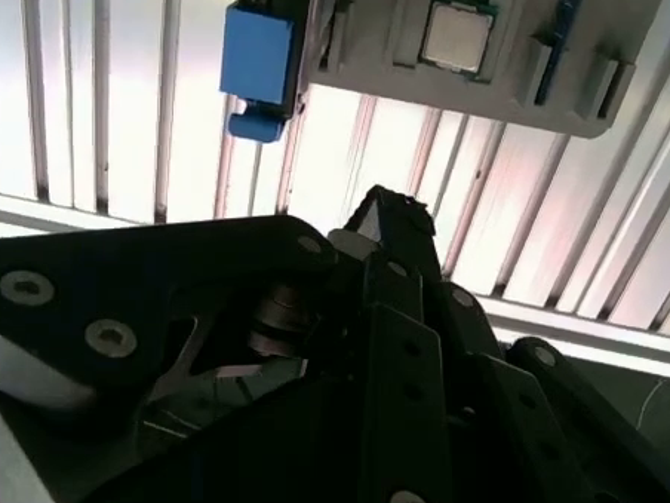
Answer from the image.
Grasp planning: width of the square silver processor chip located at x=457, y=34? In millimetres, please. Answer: about 32 mm
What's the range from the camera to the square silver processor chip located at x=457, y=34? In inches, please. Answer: about 12.3 in
